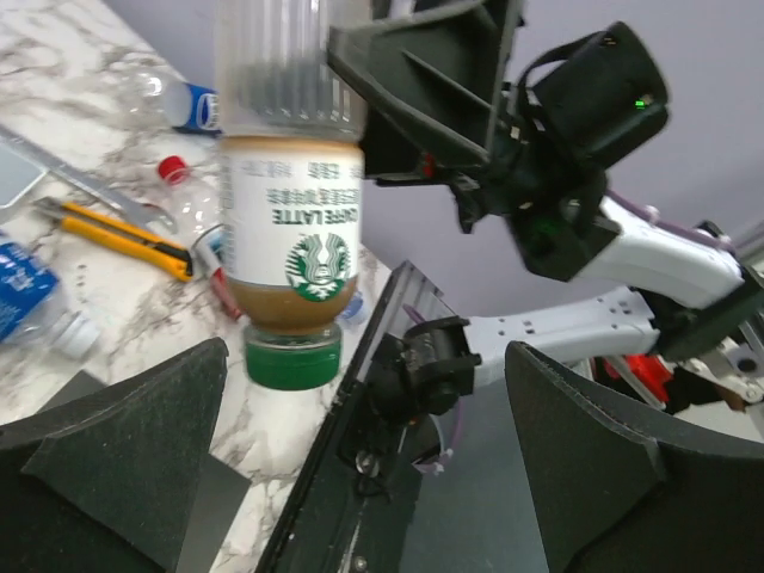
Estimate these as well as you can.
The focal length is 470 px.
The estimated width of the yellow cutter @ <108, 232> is 3.0 cm.
